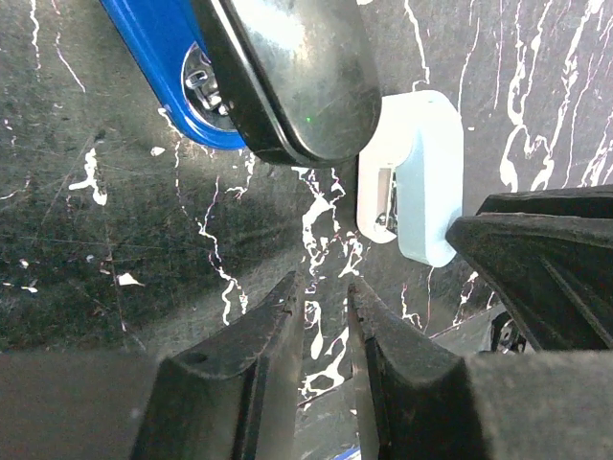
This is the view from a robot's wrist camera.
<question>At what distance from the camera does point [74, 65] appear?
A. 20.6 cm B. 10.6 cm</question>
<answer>B</answer>
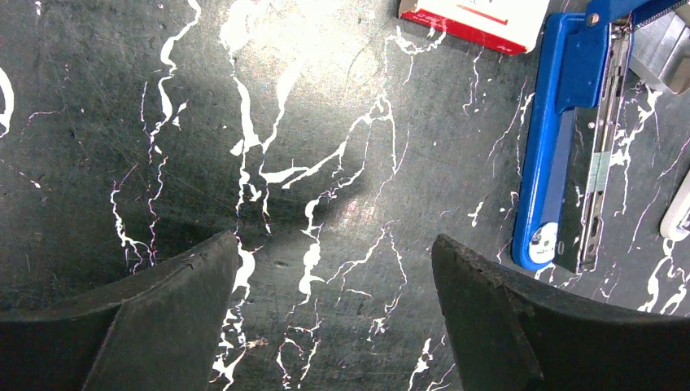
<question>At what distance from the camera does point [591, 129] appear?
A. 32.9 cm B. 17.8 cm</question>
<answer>B</answer>
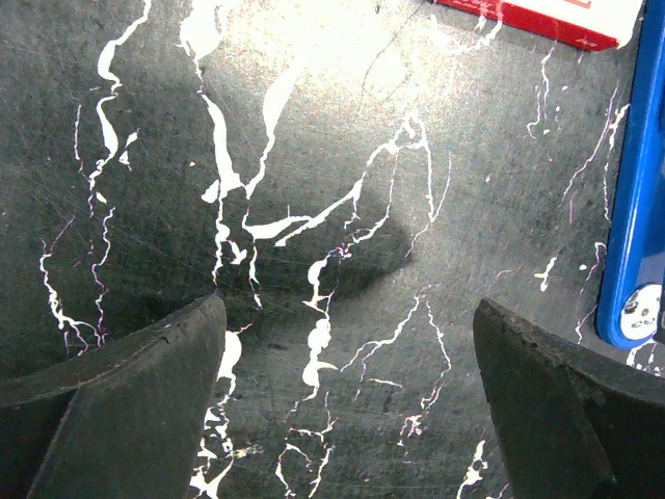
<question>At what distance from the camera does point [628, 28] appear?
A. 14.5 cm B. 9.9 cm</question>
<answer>A</answer>
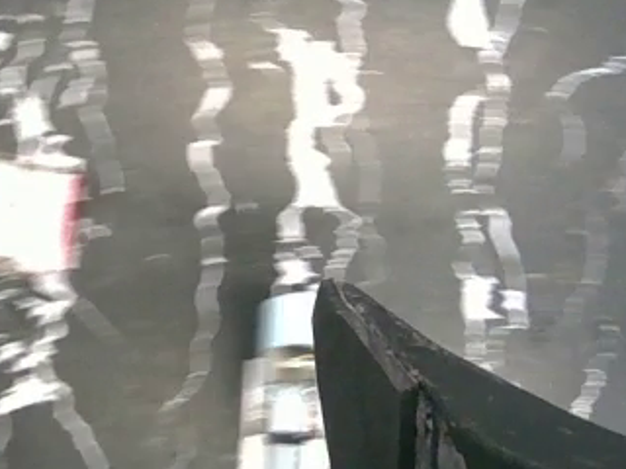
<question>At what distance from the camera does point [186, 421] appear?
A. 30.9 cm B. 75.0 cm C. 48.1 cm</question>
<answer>A</answer>
